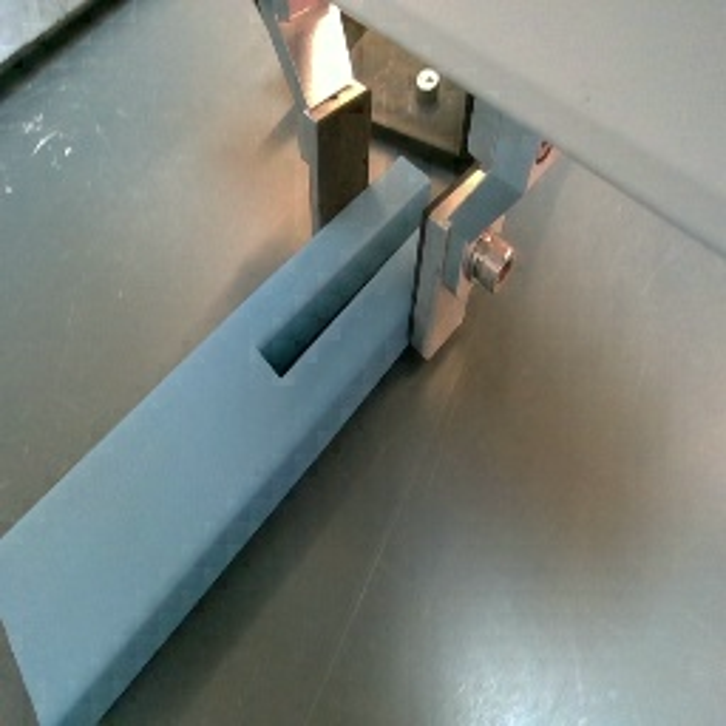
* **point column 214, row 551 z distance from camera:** 4.0 inches
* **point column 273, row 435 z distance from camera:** 4.4 inches
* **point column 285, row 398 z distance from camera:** 4.6 inches
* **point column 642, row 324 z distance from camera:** 5.8 inches
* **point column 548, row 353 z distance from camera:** 5.7 inches
